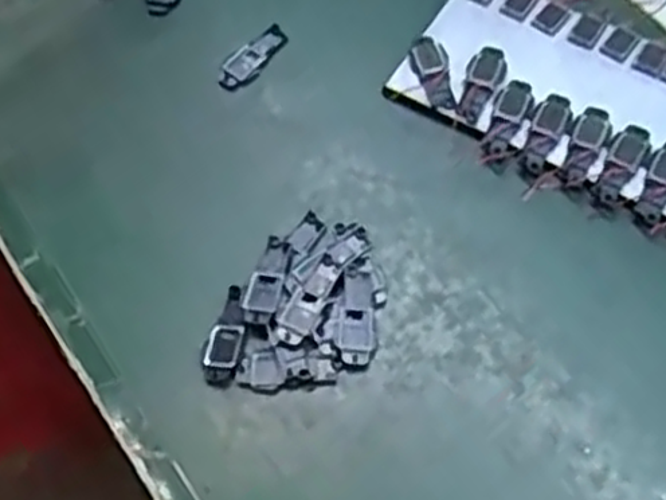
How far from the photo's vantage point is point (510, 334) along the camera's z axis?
368mm

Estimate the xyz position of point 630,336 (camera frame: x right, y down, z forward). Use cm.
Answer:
(11.7, 3.4, 36.7)

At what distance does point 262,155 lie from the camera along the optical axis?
41.8 centimetres

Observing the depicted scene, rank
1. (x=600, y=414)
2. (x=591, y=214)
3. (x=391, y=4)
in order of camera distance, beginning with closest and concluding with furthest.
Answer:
(x=600, y=414), (x=591, y=214), (x=391, y=4)

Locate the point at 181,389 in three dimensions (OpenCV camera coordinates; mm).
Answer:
(-58, 54, 368)

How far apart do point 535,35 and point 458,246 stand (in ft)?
0.368

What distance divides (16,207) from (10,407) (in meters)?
0.669

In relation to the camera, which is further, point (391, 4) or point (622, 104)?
point (391, 4)

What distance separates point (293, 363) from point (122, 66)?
0.588 feet

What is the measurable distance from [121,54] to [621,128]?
0.774ft

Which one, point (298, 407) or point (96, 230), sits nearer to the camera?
point (298, 407)

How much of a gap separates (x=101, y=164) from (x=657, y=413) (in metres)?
0.257

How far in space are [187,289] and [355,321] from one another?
69 millimetres

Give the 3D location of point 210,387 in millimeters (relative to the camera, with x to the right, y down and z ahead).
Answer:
(-48, 53, 367)

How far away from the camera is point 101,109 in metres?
0.439

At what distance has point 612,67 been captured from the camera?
1.365 feet

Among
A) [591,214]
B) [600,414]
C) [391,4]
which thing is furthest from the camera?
[391,4]

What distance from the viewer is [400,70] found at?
0.424 metres

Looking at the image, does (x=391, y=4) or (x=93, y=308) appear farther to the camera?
(x=391, y=4)

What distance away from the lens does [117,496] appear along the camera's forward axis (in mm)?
1058

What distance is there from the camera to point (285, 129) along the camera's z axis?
424mm

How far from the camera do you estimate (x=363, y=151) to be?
16.37 inches

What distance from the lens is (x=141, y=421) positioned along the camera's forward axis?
36.2cm
